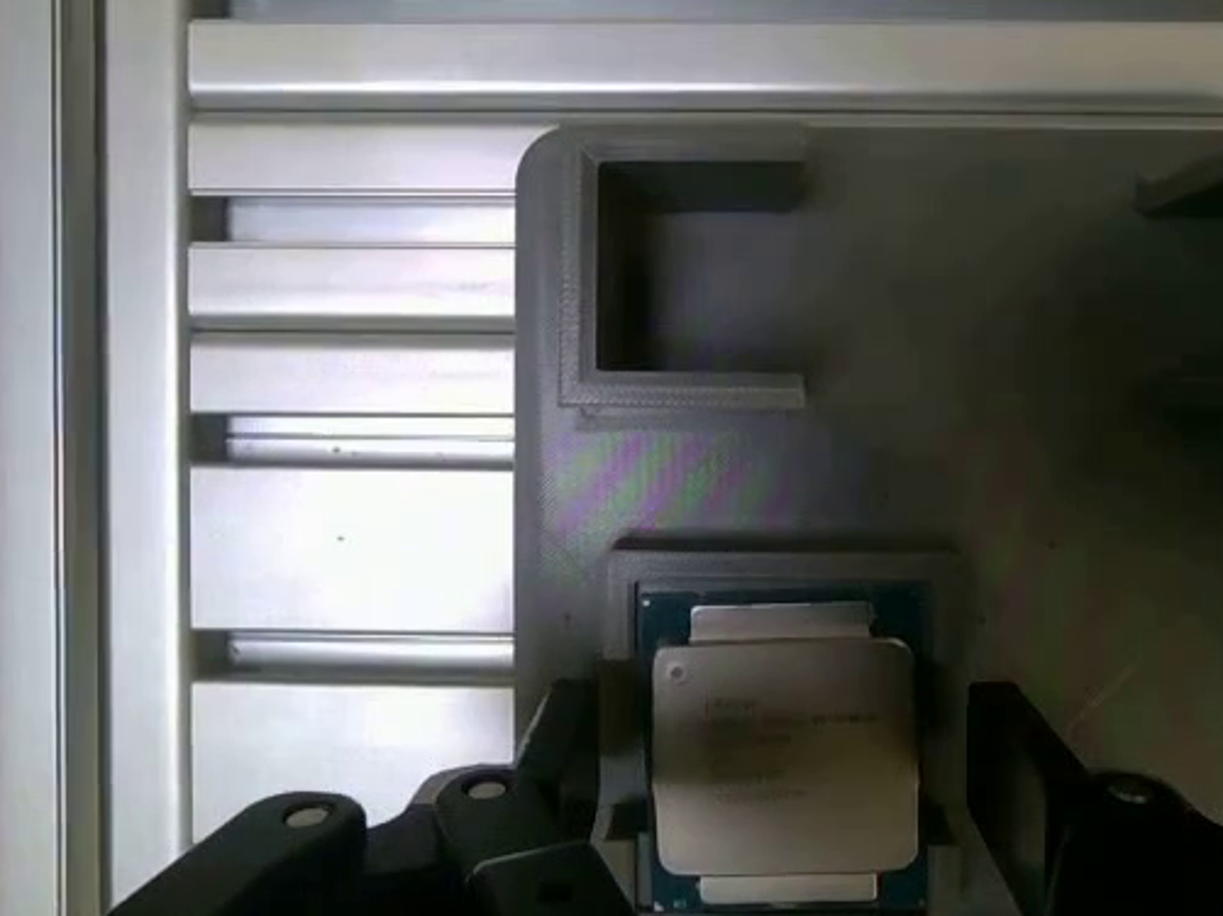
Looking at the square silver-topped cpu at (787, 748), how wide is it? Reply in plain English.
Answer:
Roughly 4.2 cm.
